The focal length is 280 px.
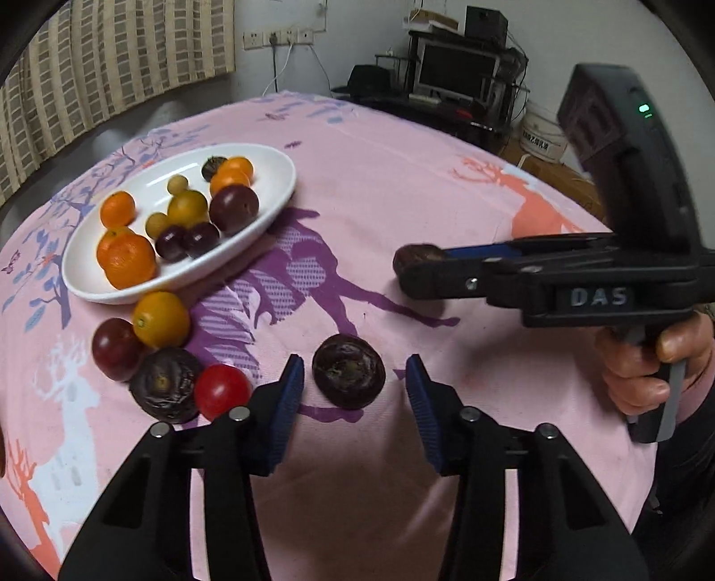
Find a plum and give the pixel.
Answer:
(114, 349)

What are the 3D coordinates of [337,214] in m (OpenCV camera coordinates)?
(-0.015, -0.070, 0.235)

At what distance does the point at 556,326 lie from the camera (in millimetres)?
70

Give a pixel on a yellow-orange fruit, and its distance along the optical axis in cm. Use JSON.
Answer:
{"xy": [161, 320], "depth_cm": 12.8}

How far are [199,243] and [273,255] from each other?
2.28 inches

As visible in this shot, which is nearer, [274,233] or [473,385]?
[473,385]

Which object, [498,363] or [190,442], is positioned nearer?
[190,442]

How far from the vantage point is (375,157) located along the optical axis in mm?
311

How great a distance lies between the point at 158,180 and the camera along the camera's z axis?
0.26 m

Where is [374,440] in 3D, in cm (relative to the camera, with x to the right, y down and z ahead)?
(1.0, 7.2, 12.2)

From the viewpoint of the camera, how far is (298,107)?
0.48 meters

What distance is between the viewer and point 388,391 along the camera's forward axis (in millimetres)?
139

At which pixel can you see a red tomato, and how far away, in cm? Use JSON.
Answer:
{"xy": [221, 391], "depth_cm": 11.2}

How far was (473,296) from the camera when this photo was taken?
0.368ft

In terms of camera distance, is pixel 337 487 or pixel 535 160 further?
pixel 535 160

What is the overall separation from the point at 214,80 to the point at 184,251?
3.479 ft

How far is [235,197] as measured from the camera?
0.18 metres

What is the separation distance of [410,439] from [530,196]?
1.045ft

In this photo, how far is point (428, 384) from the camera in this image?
9.6 centimetres

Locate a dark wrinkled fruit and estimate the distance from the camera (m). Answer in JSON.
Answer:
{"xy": [349, 378], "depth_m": 0.125}

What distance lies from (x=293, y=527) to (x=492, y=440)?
98 millimetres

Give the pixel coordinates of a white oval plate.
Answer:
(277, 197)
